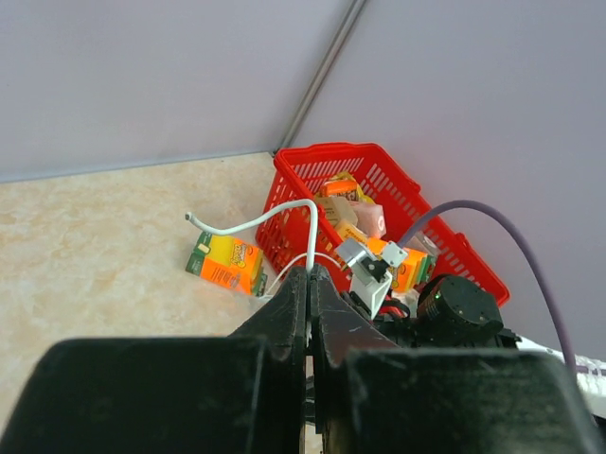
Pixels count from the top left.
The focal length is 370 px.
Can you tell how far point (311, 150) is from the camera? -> The depth is 727 mm.
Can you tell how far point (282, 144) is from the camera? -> The depth is 1114 mm.
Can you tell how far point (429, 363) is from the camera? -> The depth is 33 mm.
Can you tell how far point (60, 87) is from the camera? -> The depth is 610 mm.
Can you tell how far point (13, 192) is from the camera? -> The depth is 659 mm.
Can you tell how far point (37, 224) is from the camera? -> The depth is 640 mm.
